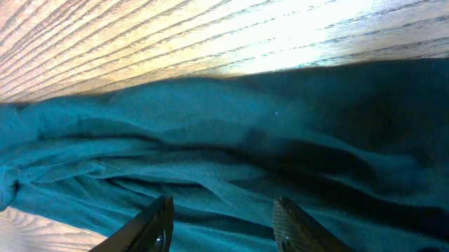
In gripper-forward terms, how far away is the dark garment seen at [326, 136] from the tips?
1: 0.02 m
2: 0.01 m
3: 0.04 m
Answer:
3: 0.04 m
Operator question: is the dark garment on the right of the gripper?
1: Yes
2: No
Answer:
1: Yes
